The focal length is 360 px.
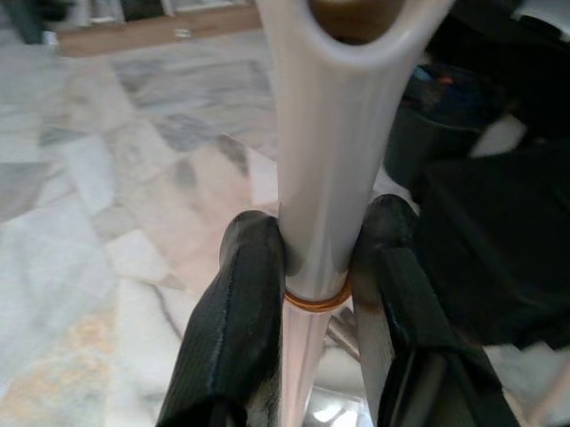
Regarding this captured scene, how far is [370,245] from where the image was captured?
0.084 m

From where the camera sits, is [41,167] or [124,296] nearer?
[124,296]

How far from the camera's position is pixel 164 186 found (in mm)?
1049

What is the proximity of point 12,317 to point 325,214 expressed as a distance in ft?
3.257

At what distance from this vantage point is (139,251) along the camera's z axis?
3.001 ft

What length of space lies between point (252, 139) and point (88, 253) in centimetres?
58.2

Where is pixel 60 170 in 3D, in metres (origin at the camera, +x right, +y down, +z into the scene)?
(-0.687, -0.129, 1.080)

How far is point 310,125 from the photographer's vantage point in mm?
64

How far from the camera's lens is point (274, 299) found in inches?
2.53

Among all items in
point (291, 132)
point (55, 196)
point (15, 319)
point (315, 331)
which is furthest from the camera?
point (55, 196)

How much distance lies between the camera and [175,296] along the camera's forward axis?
84.4cm

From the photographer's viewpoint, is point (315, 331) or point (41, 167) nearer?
point (315, 331)

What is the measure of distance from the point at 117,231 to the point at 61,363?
33.1 centimetres

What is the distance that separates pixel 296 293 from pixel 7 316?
3.191 feet

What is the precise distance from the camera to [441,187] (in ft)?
2.564

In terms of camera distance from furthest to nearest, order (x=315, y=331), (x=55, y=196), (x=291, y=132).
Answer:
(x=55, y=196), (x=315, y=331), (x=291, y=132)

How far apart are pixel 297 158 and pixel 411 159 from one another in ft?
3.132

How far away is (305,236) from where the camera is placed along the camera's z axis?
0.276 feet

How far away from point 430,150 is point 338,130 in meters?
0.926

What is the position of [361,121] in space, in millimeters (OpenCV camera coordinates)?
(12, -16, 62)

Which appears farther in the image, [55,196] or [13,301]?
[55,196]

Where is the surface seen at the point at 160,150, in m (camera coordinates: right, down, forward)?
(-0.406, -0.198, 1.141)

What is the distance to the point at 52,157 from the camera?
111.5 cm
